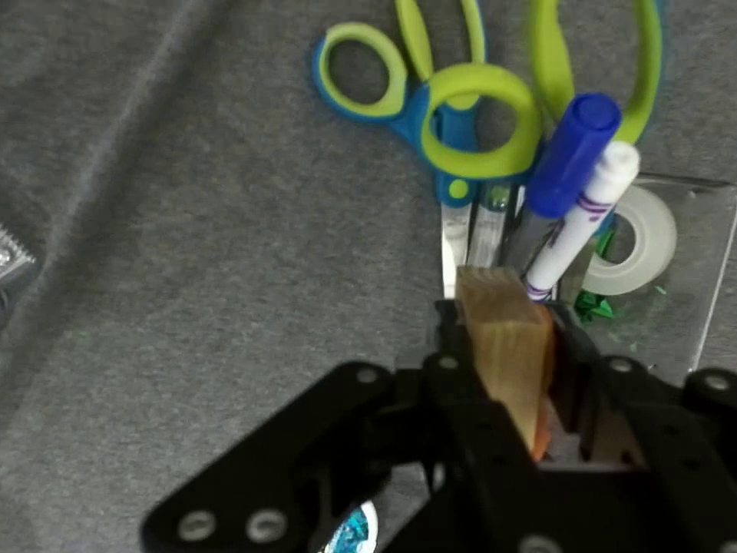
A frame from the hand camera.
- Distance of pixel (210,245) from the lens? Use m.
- 0.291m
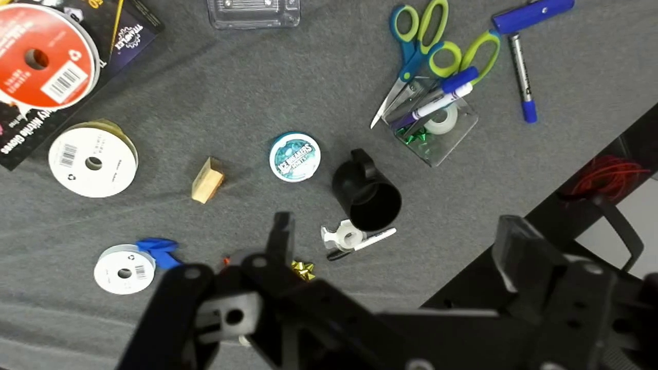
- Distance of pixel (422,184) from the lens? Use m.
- 0.678m
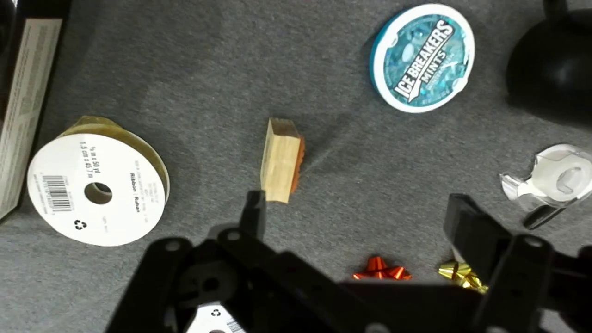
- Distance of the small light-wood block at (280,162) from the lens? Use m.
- 0.238m
